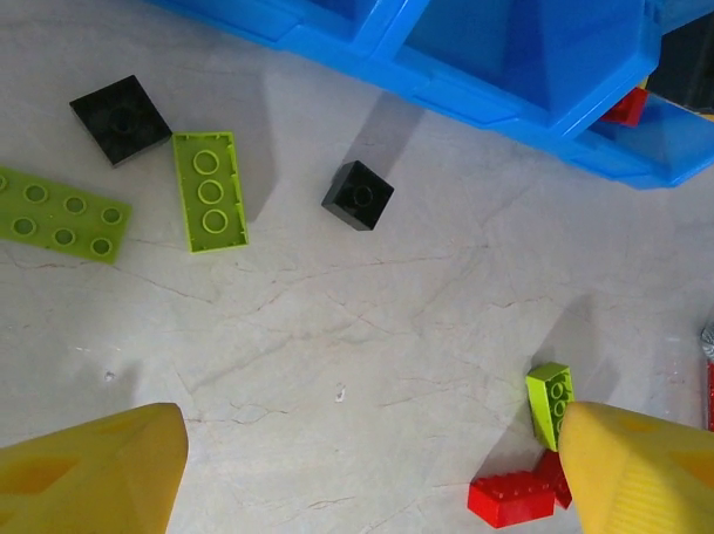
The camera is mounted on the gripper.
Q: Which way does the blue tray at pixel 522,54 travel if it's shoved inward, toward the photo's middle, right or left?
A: Left
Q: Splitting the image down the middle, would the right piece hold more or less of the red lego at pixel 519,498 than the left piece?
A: More
